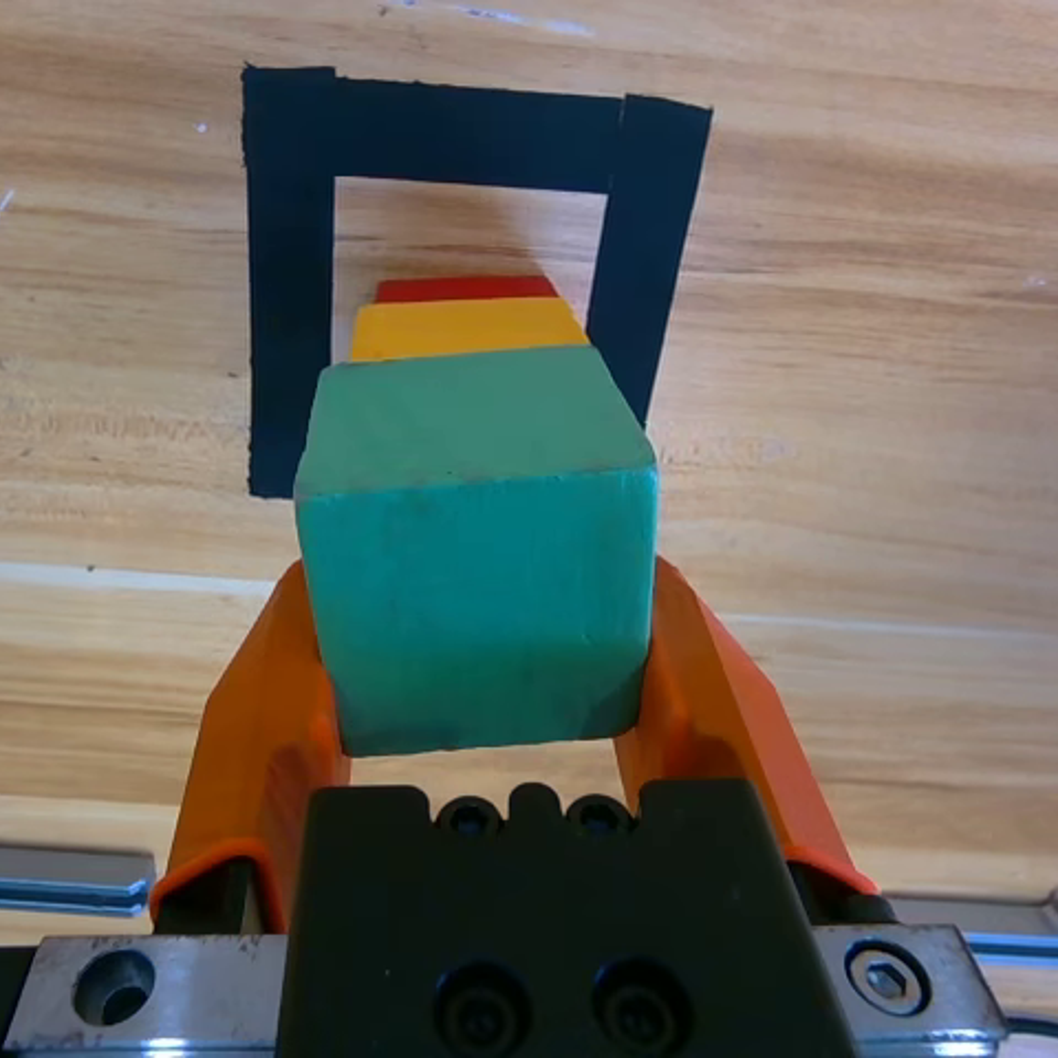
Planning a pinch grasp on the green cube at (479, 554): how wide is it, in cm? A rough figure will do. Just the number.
4
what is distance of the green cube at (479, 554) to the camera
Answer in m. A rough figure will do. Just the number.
0.10
